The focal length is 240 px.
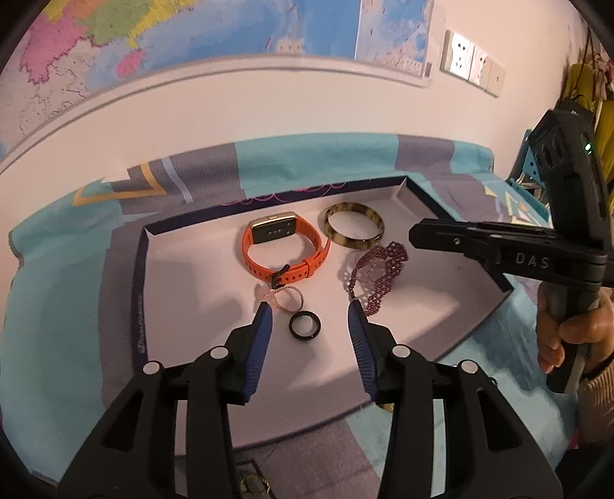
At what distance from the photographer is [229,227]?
0.213 metres

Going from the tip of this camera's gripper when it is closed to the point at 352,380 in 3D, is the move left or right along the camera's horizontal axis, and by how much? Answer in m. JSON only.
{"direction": "right", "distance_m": 0.029}

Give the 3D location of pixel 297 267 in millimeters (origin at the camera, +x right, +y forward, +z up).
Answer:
(-8, 173, -15)

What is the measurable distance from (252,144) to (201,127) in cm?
6.9

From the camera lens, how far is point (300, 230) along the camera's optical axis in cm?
21.3

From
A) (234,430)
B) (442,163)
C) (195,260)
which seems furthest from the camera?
(442,163)

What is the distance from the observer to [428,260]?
0.212m

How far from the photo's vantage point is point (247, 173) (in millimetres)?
282

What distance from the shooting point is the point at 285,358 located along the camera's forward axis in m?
0.143

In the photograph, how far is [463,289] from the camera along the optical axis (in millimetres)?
190

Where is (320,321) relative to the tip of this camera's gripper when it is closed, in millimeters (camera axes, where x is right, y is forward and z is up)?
(8, 30, -17)

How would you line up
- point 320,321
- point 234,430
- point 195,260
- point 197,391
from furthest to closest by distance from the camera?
point 195,260, point 320,321, point 234,430, point 197,391

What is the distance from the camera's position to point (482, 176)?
0.385 meters

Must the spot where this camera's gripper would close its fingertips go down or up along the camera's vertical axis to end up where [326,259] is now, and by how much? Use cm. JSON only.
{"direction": "up", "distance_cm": 2.5}

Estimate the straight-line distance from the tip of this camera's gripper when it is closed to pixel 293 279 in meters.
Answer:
0.050

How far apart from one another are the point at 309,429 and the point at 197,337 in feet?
0.322

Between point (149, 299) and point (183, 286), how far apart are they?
31 millimetres

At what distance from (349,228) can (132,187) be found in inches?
10.41

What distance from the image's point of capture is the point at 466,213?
27.7 cm

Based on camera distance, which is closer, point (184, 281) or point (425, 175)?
point (184, 281)

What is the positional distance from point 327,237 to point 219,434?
19.2 centimetres

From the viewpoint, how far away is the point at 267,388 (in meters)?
0.128

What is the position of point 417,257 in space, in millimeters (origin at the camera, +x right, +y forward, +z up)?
(106, 214, -10)

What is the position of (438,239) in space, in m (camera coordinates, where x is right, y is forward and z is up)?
(0.089, 0.145, 0.005)

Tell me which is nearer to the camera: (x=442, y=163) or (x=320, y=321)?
(x=320, y=321)

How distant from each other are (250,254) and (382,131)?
0.290m

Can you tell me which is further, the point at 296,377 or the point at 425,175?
the point at 425,175
